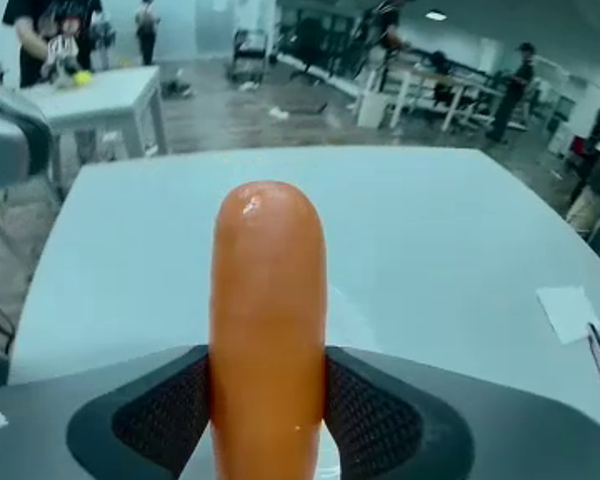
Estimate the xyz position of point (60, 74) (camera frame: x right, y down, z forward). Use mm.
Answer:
(-867, -602, 566)

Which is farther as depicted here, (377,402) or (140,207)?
(140,207)

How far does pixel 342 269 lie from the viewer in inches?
10.63

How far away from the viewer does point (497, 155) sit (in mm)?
2747

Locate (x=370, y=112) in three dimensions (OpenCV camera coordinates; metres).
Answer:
(0.793, -1.361, 2.511)

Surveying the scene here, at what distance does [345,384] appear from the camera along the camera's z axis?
0.084 metres

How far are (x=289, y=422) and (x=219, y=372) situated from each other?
0.032 meters

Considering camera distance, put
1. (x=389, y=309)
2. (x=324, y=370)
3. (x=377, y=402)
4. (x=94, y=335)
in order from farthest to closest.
(x=389, y=309)
(x=94, y=335)
(x=324, y=370)
(x=377, y=402)

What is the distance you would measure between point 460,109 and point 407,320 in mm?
4318

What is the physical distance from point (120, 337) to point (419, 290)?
0.964ft

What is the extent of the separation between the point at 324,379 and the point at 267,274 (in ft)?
0.162

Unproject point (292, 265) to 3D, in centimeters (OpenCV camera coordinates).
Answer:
(-0.2, 0.9, 8.5)

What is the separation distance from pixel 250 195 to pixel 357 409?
83 millimetres

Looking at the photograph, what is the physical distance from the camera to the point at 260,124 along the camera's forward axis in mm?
2337

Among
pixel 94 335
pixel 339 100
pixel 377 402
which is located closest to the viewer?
pixel 377 402

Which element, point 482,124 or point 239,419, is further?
point 482,124

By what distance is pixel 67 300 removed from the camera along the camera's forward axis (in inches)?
7.01

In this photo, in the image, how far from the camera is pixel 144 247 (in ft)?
0.785

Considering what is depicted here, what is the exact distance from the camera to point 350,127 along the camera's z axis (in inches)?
100.28

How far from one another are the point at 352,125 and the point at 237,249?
9.406 ft

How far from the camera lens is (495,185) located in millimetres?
503

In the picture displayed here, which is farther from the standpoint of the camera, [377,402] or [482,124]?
[482,124]

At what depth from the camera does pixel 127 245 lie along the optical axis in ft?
0.775
